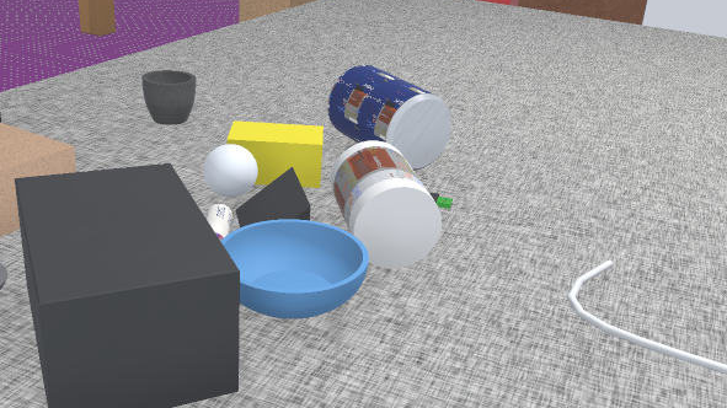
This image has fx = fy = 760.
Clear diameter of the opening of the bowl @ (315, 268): 8.8 centimeters
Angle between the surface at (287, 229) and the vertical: 6°
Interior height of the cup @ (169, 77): 4.1 centimeters
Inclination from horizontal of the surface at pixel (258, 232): 83°
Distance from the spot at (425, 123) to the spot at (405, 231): 18.4 centimeters
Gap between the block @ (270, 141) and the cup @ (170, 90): 10.4 centimeters
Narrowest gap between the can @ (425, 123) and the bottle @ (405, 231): 3.8 centimeters
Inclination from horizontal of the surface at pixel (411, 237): 90°
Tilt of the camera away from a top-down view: 65°
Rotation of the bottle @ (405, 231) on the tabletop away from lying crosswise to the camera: 78°
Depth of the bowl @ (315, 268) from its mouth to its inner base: 2.8 centimeters
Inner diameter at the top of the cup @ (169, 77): 4.3 centimeters
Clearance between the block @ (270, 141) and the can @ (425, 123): 4.0 centimeters
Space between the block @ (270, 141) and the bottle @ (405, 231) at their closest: 1.9 centimeters
